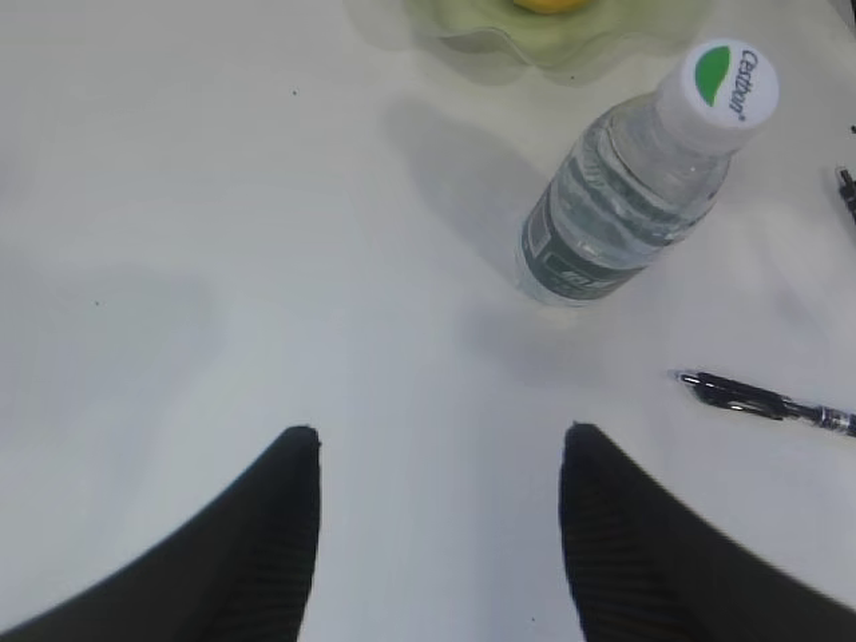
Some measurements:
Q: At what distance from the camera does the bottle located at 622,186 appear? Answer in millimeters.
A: 240 mm
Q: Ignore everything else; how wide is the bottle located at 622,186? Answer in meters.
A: 0.06 m
